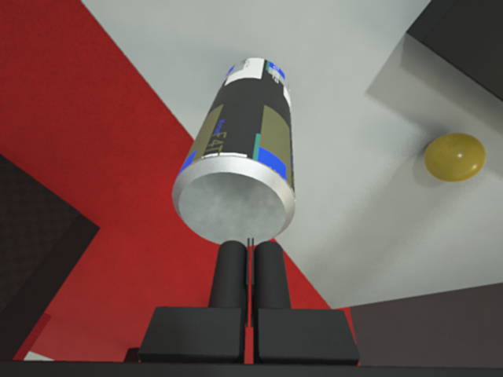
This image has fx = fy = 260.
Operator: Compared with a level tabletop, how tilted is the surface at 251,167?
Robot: 45 deg.
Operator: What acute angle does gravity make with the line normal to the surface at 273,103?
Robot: 90 deg.
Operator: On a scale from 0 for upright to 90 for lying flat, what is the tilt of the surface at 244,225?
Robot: 90 deg.
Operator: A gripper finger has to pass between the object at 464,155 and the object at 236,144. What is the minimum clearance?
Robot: 11.9 centimetres.
